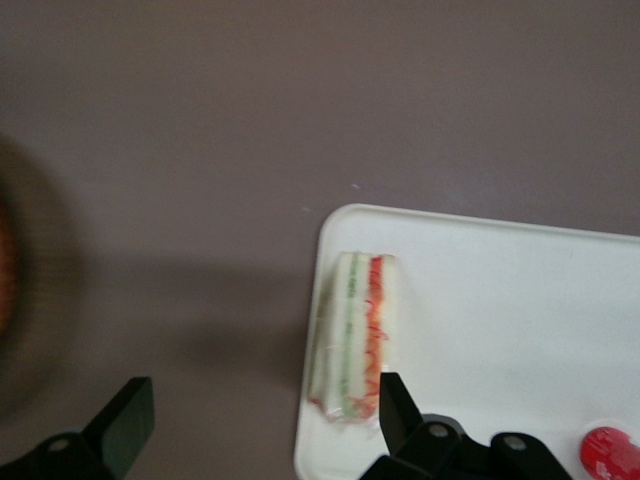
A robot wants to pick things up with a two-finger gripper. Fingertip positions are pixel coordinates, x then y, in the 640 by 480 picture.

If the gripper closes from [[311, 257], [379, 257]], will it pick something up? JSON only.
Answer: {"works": false, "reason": "slips"}

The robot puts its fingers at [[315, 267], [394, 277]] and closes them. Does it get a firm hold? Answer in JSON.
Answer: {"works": false, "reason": "slips"}

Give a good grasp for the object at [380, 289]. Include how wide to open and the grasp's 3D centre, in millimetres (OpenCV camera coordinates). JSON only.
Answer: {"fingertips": [[301, 366], [405, 368]], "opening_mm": 79, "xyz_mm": [23, 92, 291]}

